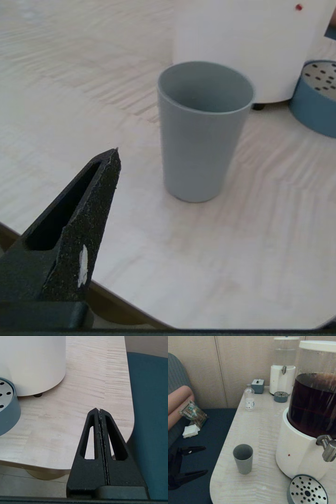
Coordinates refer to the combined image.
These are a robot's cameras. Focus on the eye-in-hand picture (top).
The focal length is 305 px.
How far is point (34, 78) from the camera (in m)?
0.434
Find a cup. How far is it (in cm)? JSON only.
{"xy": [201, 131], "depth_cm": 23.3}
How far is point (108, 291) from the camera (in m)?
0.236
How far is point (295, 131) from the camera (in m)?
0.406
